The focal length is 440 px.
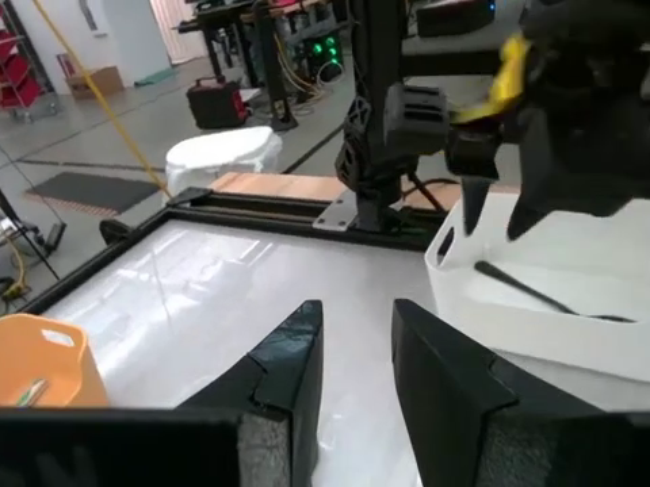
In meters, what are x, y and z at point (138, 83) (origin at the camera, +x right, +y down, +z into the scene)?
(-2.412, -2.075, 5.594)

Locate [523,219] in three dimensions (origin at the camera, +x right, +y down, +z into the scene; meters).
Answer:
(0.136, -0.016, 0.305)

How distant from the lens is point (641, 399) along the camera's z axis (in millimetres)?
321

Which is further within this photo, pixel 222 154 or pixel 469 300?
pixel 222 154

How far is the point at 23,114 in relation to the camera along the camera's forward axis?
5278 mm

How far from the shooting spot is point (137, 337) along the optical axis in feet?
1.595

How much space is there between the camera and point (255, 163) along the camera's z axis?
5.299 feet

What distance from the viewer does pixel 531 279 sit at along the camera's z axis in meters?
0.445

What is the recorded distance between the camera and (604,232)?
412 millimetres

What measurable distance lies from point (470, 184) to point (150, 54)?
20.168 ft

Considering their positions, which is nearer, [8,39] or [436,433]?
[436,433]

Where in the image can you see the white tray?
(580, 340)

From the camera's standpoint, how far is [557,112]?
0.218 meters

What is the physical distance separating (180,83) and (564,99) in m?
5.754

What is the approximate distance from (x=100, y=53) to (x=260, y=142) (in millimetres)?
4795

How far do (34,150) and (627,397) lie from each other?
202.37 inches

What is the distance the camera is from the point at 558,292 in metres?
0.423

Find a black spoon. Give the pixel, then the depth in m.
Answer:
(539, 296), 0.424 m

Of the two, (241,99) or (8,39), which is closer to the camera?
(241,99)
